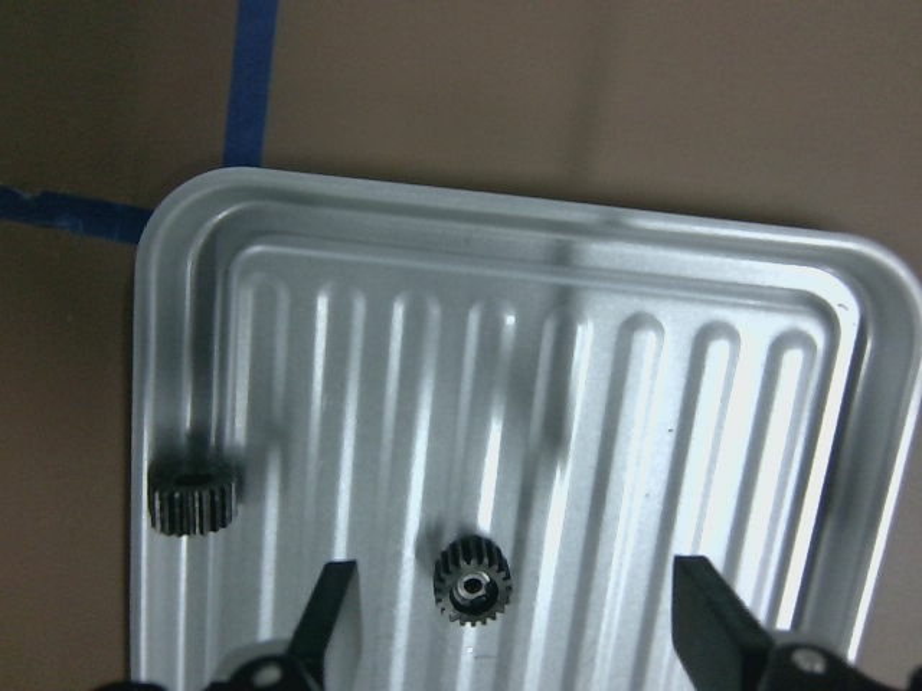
Say how far the tool tip is from the tray at pixel column 719, row 303. [inches] Just the number.

3.6

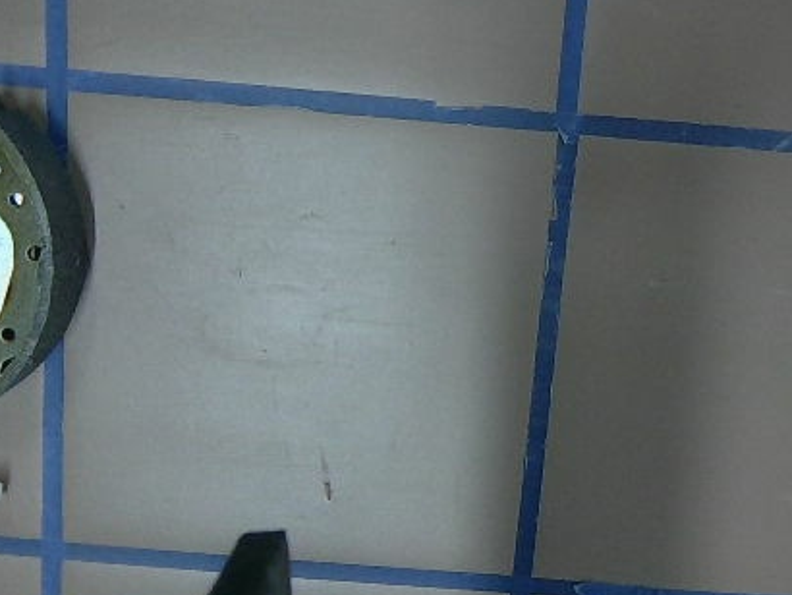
Say how far the tool tip is from the brake shoe at pixel column 22, row 252. [inches] Just the number.

13.5

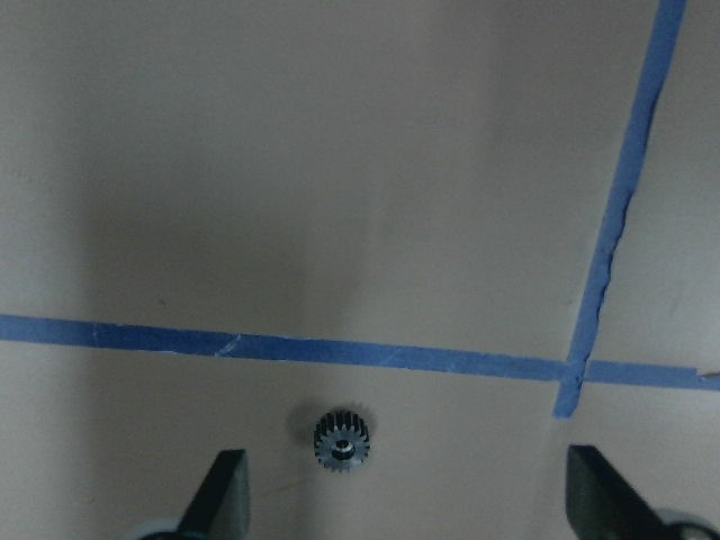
Say how far the tool tip is from the gear at pixel column 340, row 440. [inches] Just the number.

1.9

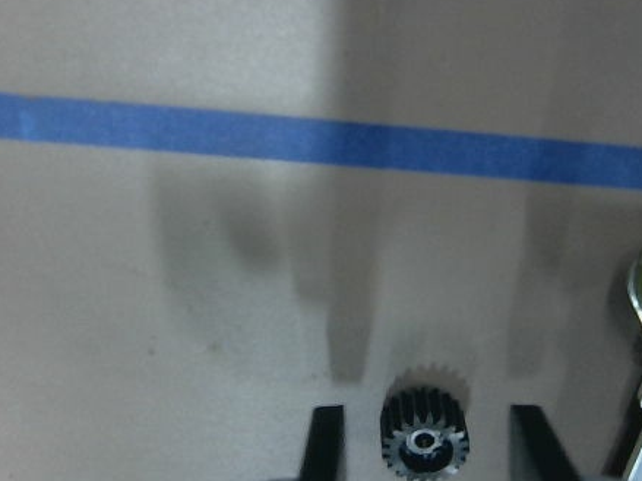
Say how far the tool tip is from the gear at pixel column 427, row 443. [inches] Just the number.

0.4

